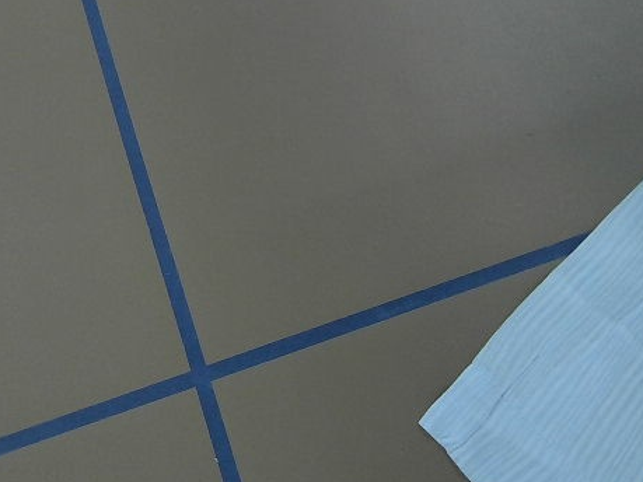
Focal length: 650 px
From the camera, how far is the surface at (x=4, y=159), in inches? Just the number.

17.2

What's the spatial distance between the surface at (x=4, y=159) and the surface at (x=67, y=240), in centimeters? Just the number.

7.7

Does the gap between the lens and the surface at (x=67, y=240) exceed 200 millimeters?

yes

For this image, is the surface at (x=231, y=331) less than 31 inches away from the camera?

yes

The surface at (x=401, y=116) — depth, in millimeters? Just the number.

451

